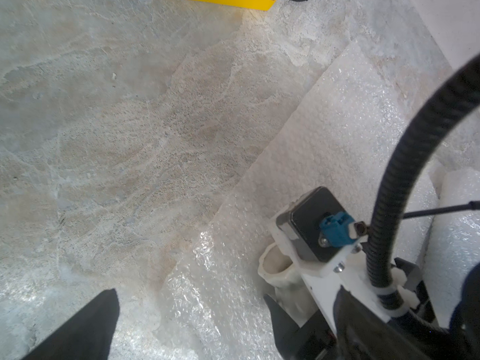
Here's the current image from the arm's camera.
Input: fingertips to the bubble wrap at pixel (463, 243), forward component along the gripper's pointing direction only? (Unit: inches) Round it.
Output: 8 inches from the fingertips.
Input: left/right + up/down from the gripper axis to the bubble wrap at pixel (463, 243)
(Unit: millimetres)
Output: Move the gripper 362 millimetres right and 174 millimetres down.
